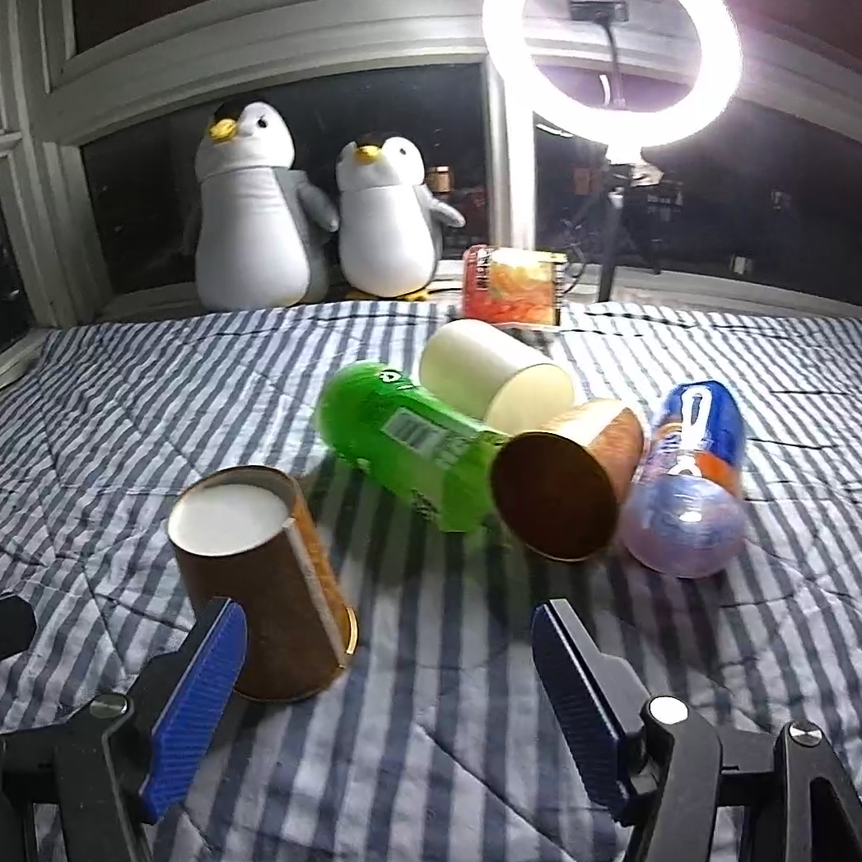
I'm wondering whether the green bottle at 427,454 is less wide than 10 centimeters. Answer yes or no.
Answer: Yes.
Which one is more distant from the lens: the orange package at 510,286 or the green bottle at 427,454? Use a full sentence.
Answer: When the orange package at 510,286 and the green bottle at 427,454 are compared by camera distance, the farther is the orange package.
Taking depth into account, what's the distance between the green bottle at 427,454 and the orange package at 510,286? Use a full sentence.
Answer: The vector from the green bottle at 427,454 to the orange package at 510,286 has a length of 26 centimeters.
